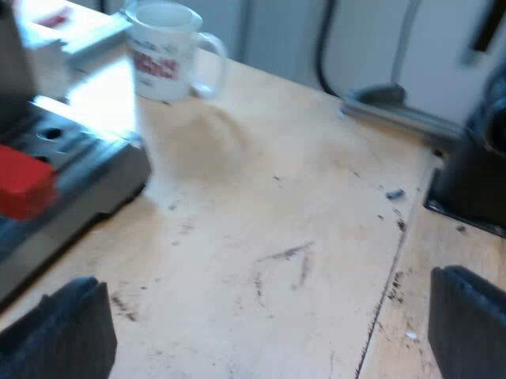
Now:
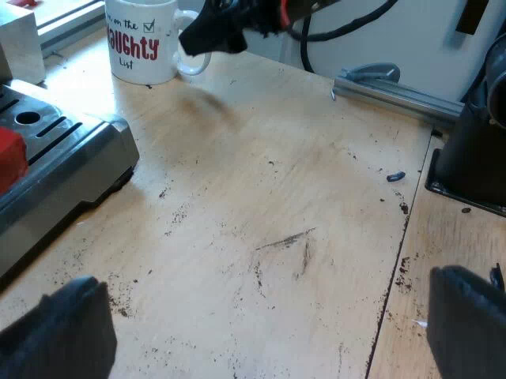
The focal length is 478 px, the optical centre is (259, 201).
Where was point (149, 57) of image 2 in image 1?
[167, 76]
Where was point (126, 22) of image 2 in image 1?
[147, 43]
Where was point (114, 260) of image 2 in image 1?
[125, 268]
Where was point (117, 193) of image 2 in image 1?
[130, 204]
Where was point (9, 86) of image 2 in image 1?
[34, 103]
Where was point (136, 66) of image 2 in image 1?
[155, 84]
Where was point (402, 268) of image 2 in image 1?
[394, 282]
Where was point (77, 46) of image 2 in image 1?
[98, 63]
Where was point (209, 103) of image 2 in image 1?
[222, 120]
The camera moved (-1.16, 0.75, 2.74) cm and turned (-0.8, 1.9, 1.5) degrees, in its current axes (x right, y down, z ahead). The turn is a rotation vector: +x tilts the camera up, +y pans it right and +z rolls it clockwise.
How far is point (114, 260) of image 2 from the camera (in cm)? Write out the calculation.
Match in image 1: (125, 268)
Lens distortion: small
Corrected for the turn = (125, 268) rotated by (0.8, -1.9, -1.5) degrees = (110, 266)
Shift in y = 266 − 260 = 6 px, too small to triangulate
Depth ≈ 37.0 cm
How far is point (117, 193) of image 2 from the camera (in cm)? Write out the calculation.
Match in image 1: (130, 204)
Lens distortion: small
Corrected for the turn = (130, 204) rotated by (0.8, -1.9, -1.5) degrees = (113, 201)
Shift in y = 201 − 193 = 8 px, too small to triangulate
Depth ≈ 42.6 cm
